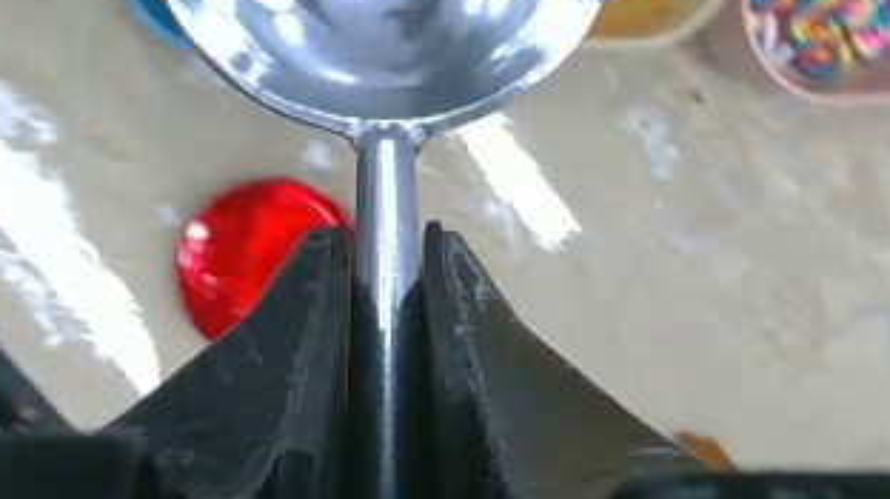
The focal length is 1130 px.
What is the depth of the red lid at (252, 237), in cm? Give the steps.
True size ≈ 5.6 cm
Endpoints: (182, 298), (309, 188)
Apparent size = √((309 - 182)² + (298 - 188)²) = 168 px
Distance from the camera = focal length × true size / apparent size = 1130 × 5.6 / 168 = 37.7 cm
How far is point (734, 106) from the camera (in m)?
0.43
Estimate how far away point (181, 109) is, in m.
0.38
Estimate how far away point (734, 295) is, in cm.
43.6
